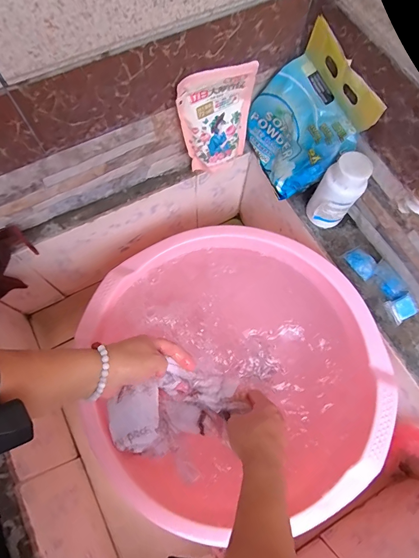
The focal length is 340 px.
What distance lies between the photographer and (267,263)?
0.53 m

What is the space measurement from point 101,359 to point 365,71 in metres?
0.44

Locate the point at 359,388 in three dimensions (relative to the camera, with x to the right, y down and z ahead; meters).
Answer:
(0.207, 0.151, 0.471)

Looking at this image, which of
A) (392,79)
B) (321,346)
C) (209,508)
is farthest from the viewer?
(321,346)

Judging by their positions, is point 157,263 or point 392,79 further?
point 157,263

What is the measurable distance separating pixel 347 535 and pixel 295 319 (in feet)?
1.10

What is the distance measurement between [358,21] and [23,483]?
2.135ft

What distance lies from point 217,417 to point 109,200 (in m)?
0.37

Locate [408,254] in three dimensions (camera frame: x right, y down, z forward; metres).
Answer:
(0.272, -0.033, 0.465)

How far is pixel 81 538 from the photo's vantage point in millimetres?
468

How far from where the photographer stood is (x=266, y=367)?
1.613 feet

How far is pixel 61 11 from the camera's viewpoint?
301 millimetres

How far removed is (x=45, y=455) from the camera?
1.586 feet

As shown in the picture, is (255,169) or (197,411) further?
(255,169)

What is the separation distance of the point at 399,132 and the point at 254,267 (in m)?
0.25

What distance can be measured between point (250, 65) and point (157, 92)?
0.390 ft

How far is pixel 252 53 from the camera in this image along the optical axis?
1.455 feet

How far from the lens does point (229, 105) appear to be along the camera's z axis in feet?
1.58

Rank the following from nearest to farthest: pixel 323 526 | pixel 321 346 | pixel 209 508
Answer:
pixel 209 508 → pixel 321 346 → pixel 323 526

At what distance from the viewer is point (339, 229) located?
0.53 metres

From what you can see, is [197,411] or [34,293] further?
[34,293]

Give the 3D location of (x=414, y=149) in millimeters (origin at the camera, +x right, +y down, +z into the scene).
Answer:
(229, -145, 380)

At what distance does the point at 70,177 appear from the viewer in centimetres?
47.7
